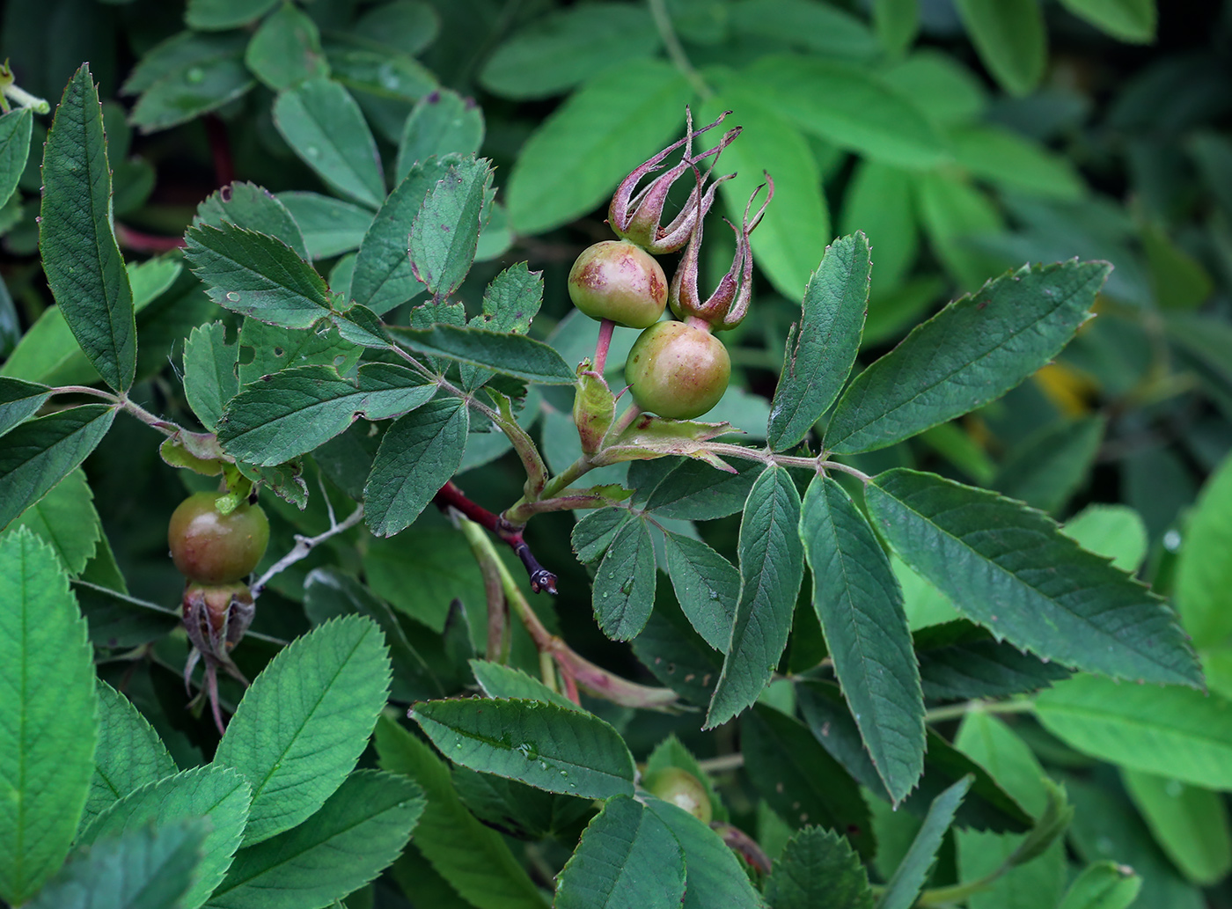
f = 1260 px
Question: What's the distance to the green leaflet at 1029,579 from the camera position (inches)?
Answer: 5.3 inches.

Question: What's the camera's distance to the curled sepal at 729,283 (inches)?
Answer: 5.4 inches.

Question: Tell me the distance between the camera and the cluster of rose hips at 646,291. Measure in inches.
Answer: 5.4 inches.

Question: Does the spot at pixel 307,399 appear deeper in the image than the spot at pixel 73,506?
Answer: No.

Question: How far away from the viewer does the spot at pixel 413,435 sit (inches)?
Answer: 5.5 inches.

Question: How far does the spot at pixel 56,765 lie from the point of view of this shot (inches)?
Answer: 4.8 inches.

